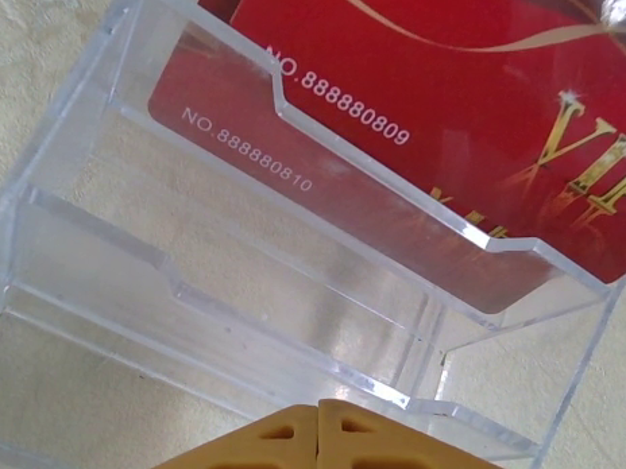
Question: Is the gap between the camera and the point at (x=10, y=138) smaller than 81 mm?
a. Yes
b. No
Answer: b

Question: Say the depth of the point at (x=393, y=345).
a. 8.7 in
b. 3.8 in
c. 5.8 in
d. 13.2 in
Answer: c

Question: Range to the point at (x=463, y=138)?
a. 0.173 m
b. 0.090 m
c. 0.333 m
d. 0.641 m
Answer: b

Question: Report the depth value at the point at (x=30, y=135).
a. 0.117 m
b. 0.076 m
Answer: a

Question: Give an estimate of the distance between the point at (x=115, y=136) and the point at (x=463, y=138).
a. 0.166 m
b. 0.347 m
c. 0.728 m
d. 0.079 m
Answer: d

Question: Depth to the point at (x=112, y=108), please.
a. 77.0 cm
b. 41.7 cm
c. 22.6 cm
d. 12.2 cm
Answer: d

